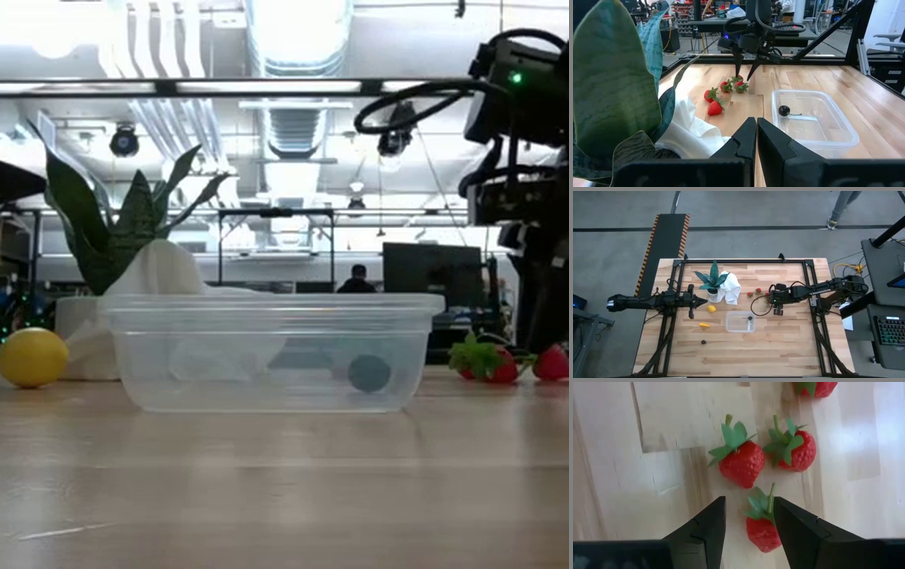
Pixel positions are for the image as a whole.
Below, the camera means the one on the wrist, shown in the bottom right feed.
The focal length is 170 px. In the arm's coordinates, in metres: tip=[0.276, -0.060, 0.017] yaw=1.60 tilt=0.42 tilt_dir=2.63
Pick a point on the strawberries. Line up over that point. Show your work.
Strawberries: pixel (741, 462)
Going straight down, the gripper lands at: (743, 497)
Gap right in the picture ≈ -0.008 m
Gap up in the picture ≈ 0.026 m
Picture right, in the arm's axes = (cos(yaw), sin(yaw)) = (cos(1.60), sin(1.60)) = (-0.029, 1.000)
Picture up, in the arm's axes = (-sin(yaw), cos(yaw)) = (-1.000, -0.029)
Move = gap right * picture right + gap up * picture up = -0.008 * (-0.029, 1.000) + 0.026 * (-1.000, -0.029) = (-0.026, -0.009) m
Target = tip + move = (0.276, -0.060) + (-0.026, -0.009) = (0.250, -0.069) m
Length of the move = sqrt((-0.026)^2 + (-0.009)^2) = 0.028 m
Lined up already (within 0.02 m)? 0.028 >= 0.02, so no
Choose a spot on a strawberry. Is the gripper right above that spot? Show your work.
Strawberry: pixel (762, 530)
Going straight down, the gripper lands at: (743, 497)
Gap right in the picture ≈ 0.009 m
Gap up in the picture ≈ -0.020 m
Picture right, in the arm's axes = (cos(yaw), sin(yaw)) = (cos(1.60), sin(1.60)) = (-0.029, 1.000)
Picture up, in the arm's axes = (-sin(yaw), cos(yaw)) = (-1.000, -0.029)
Move = gap right * picture right + gap up * picture up = 0.009 * (-0.029, 1.000) + (-0.020) * (-1.000, -0.029) = (0.020, 0.010) m
Target = tip + move = (0.276, -0.060) + (0.020, 0.010) = (0.296, -0.050) m
Length of the move = sqrt(0.020^2 + 0.010^2) = 0.022 m
Lined up (within 0.02 m)? 0.022 >= 0.02, so no
